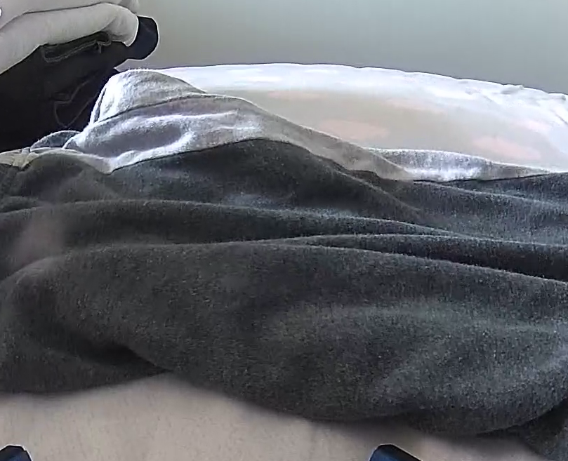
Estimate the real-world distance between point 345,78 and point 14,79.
Around 22.8 in

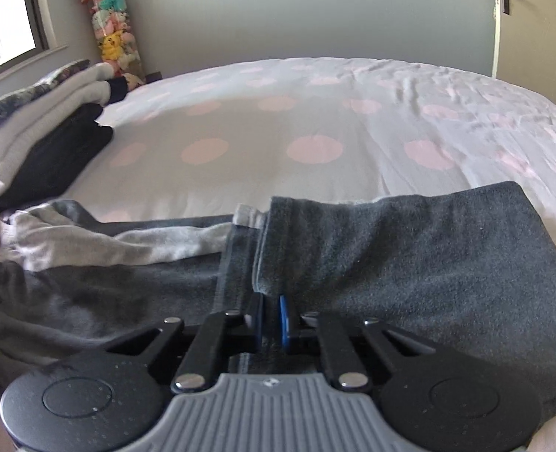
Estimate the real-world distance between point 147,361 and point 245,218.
Around 5.9 in

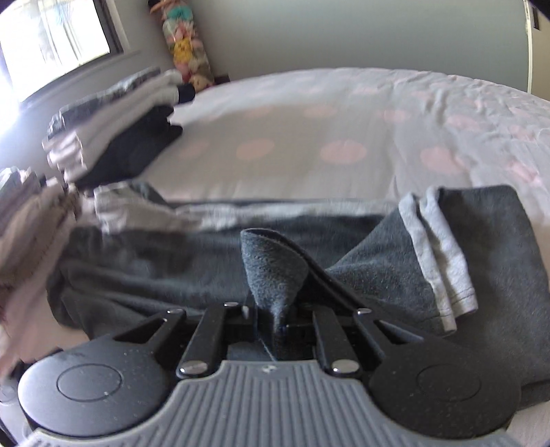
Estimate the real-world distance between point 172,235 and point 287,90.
Around 23.4 in

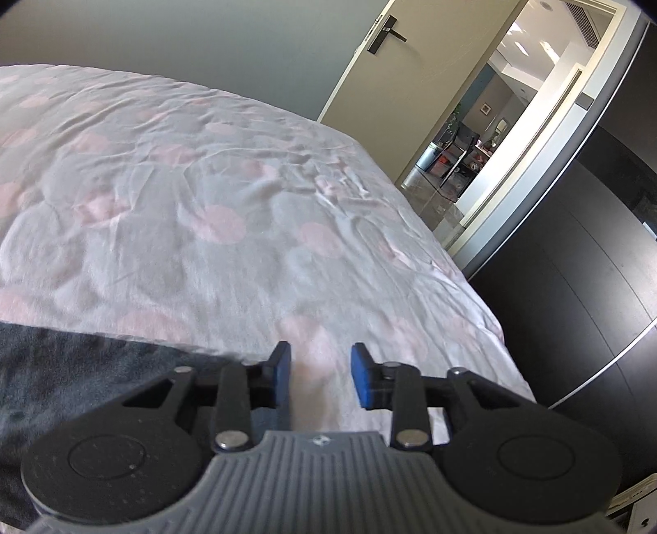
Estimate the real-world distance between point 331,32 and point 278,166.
Around 51.6 in

